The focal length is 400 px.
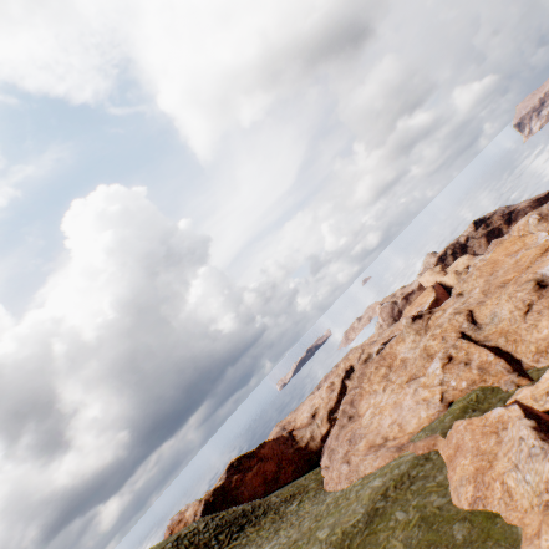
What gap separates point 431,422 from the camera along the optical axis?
34037 millimetres

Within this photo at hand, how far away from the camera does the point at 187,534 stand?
42.8 m

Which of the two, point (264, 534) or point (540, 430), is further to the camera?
point (264, 534)

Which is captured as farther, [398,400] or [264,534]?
[398,400]

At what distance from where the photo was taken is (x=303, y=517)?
36.0 meters

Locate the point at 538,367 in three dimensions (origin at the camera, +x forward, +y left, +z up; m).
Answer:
(30.77, -20.86, -7.32)

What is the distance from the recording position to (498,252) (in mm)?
52107

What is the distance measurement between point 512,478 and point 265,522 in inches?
1165

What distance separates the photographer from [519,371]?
31255 mm

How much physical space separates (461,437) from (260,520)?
25.2m

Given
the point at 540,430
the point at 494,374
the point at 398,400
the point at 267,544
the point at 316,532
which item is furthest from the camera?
the point at 398,400

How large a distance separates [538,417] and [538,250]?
3188 cm

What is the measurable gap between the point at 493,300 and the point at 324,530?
27659mm

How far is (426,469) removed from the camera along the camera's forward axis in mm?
25888

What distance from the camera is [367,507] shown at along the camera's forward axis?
85.7 ft

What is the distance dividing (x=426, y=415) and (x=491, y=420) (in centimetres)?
1348

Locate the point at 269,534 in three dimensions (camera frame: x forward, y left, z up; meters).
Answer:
(36.70, 0.28, -23.13)

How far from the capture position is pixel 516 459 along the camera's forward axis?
691 inches

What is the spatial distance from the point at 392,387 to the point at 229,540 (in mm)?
22804

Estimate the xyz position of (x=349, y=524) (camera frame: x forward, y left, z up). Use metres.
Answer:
(25.40, -4.77, -15.56)

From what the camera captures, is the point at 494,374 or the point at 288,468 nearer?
the point at 494,374

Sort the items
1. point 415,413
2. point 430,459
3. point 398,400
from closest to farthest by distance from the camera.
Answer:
point 430,459, point 415,413, point 398,400

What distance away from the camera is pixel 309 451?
6321 cm
